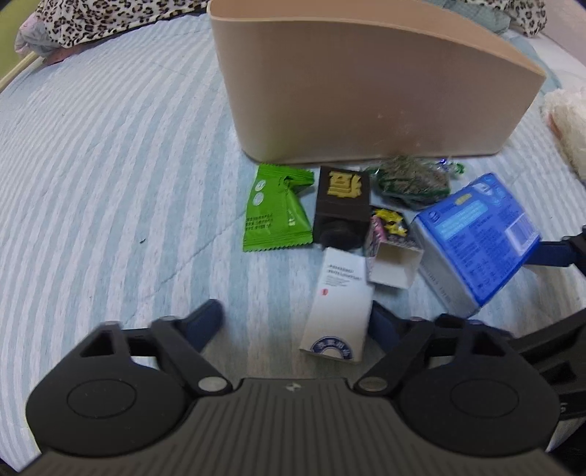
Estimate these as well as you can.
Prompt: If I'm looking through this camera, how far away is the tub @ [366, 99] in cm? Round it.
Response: 15

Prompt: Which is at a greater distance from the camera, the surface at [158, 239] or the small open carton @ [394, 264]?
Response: surface at [158, 239]

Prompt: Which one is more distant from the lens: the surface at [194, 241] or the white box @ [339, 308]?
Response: surface at [194, 241]

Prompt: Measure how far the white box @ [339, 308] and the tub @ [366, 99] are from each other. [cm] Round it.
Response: 12

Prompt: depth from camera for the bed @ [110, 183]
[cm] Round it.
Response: 19

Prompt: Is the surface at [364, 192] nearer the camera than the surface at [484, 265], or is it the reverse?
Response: surface at [484, 265]

